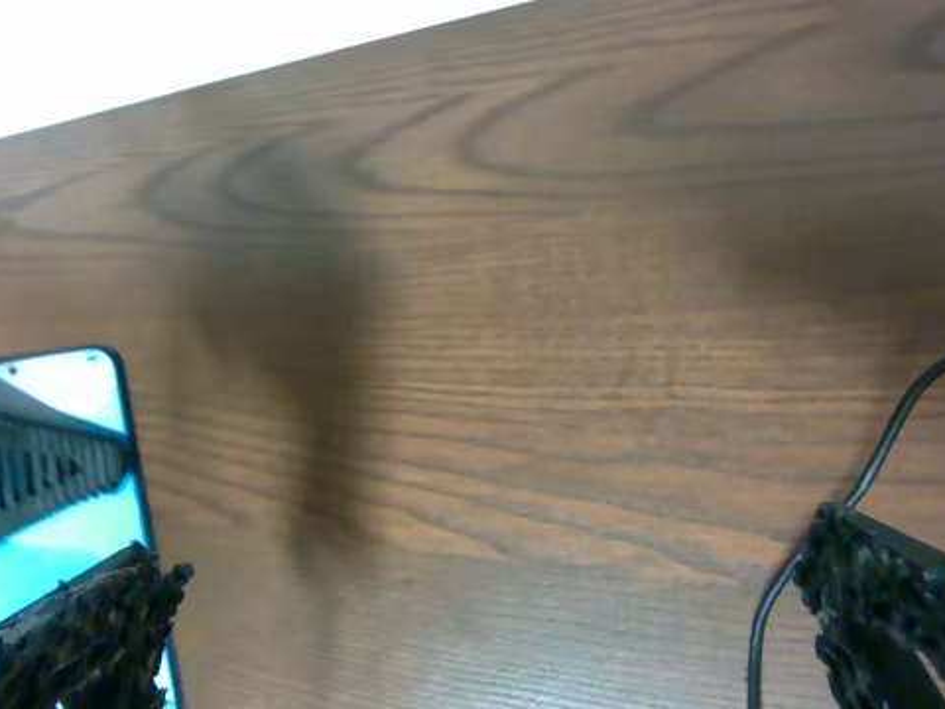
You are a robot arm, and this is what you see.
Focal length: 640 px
Operator: In this wrist-cam shot, is the phone at x=56, y=386 on the left or the right side of the fingers? Tell me briefly.
Robot: To reach the phone at x=56, y=386, the hand has to go left.
Operator: Determine if the end effector, advanced 9.1 centimeters along its pointing direction, would still be short of the phone at x=56, y=386.
Robot: Yes.
